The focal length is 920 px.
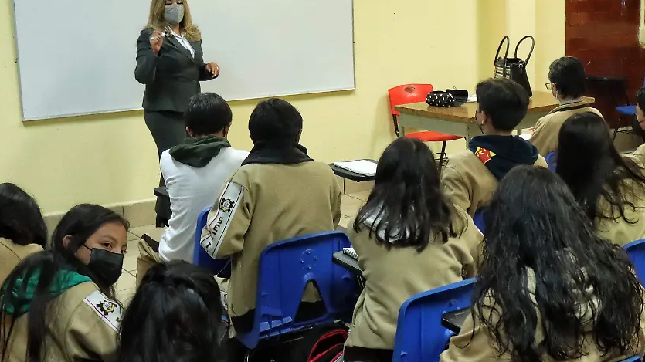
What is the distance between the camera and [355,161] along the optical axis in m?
4.40

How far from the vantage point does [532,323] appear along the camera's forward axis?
1871 millimetres

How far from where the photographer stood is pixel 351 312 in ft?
10.8

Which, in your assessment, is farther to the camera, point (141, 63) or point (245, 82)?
point (245, 82)

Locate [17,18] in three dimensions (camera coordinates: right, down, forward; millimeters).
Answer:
(-1780, -947, 5340)

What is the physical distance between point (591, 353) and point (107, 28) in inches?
169

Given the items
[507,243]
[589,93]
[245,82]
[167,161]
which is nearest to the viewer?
[507,243]

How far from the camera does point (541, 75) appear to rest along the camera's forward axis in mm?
7193

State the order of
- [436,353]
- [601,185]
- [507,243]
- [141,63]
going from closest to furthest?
[507,243]
[436,353]
[601,185]
[141,63]

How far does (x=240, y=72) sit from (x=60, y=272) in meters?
4.08

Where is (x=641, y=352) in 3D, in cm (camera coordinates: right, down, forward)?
(71, 38, 207)

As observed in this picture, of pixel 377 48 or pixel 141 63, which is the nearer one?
pixel 141 63

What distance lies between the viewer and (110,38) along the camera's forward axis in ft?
18.4

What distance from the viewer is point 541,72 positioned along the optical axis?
7186mm

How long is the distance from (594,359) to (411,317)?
60 cm

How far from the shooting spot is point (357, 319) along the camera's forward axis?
2720 mm

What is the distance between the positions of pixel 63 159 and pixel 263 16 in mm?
1589

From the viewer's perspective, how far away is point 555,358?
1889 mm

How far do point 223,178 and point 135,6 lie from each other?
2.34 meters

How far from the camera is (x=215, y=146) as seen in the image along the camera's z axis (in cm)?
363

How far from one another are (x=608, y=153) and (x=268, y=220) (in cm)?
118

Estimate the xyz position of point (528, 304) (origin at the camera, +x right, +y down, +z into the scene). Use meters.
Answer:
(0.42, 0.25, 1.89)

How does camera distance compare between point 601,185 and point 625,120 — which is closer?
point 601,185
